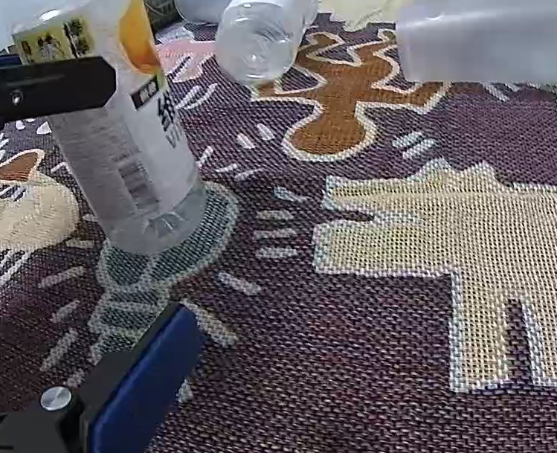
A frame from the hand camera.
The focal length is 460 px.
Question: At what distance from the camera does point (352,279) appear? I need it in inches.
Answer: It's 7.9 in away.

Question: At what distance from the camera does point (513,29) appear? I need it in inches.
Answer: It's 9.8 in away.

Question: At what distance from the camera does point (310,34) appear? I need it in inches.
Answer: It's 16.1 in away.

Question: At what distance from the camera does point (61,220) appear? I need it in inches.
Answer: It's 11.1 in away.

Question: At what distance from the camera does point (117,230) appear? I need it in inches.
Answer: It's 8.7 in away.

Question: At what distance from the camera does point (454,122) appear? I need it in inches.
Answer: It's 10.4 in away.

